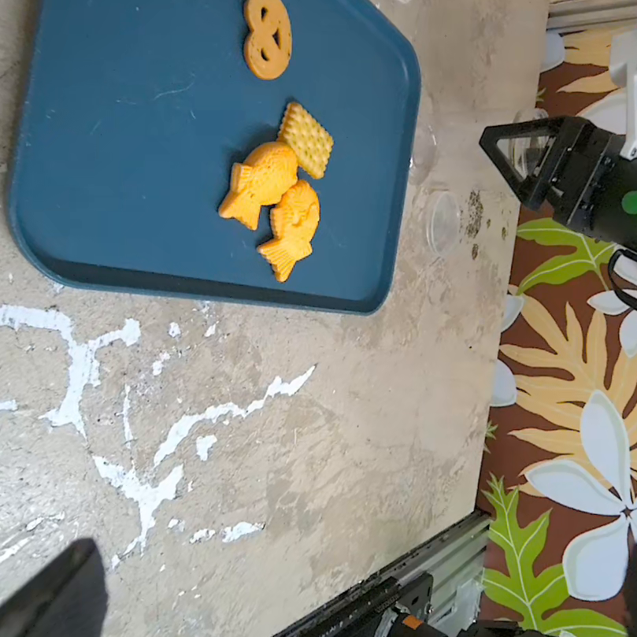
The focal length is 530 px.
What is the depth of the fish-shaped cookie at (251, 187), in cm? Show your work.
Actual size ≈ 5.6 cm
Edge pixels: (227, 217), (287, 145)
Size in pixels = √((287 − 227)² + (217 − 145)²) = 94 px
Distance from the camera = focal length × actual size / size in pixels = 530 × 5.6 / 94 = 31.6 cm
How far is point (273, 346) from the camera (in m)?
0.38
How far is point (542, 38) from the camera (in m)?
0.77
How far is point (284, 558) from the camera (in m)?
0.41
